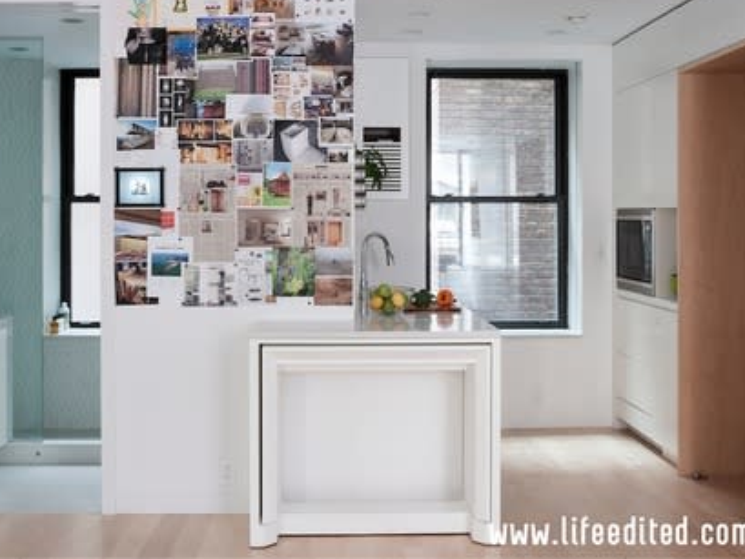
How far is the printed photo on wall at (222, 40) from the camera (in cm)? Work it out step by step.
Endpoints: (195, 37), (249, 37)
Real size ≈ 24.0 cm
Size in pixels = 249 - 195 = 54 px
Focal length ≈ 1050 px
Distance from the camera = focal length * real size / size in pixels = 1050 * 24.0 / 54 = 466.7 cm
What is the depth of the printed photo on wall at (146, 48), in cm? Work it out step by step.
Endpoints: (124, 46), (167, 46)
Real size ≈ 19.2 cm
Size in pixels = 167 - 124 = 43 px
Distance from the camera = focal length * real size / size in pixels = 1050 * 19.2 / 43 = 468.8 cm
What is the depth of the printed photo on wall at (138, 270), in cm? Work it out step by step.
Endpoints: (134, 236), (136, 304)
Real size ≈ 30.5 cm
Size in pixels = sqrt((136 - 134)^2 + (304 - 236)^2) = 68 px
Distance from the camera = focal length * real size / size in pixels = 1050 * 30.5 / 68 = 471.0 cm
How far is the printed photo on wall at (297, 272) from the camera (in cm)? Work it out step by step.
Endpoints: (294, 247), (294, 296)
Real size ≈ 21.9 cm
Size in pixels = 296 - 247 = 49 px
Distance from the camera = focal length * real size / size in pixels = 1050 * 21.9 / 49 = 469.3 cm
